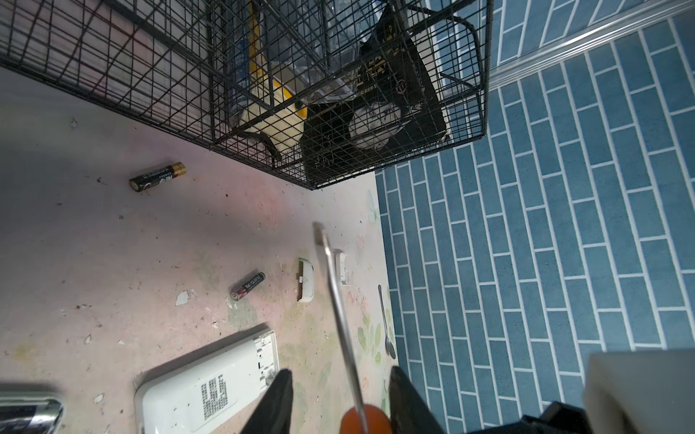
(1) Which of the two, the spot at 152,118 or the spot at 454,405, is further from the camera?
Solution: spot at 454,405
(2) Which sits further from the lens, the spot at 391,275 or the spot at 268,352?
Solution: spot at 391,275
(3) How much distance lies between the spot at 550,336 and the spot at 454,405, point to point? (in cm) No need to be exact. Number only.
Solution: 28
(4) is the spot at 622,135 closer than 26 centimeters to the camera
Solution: no
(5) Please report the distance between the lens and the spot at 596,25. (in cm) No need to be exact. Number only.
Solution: 51
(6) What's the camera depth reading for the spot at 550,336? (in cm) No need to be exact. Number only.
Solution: 54
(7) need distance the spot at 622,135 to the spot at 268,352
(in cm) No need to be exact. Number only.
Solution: 76
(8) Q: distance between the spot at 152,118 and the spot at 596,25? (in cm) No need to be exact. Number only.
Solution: 82
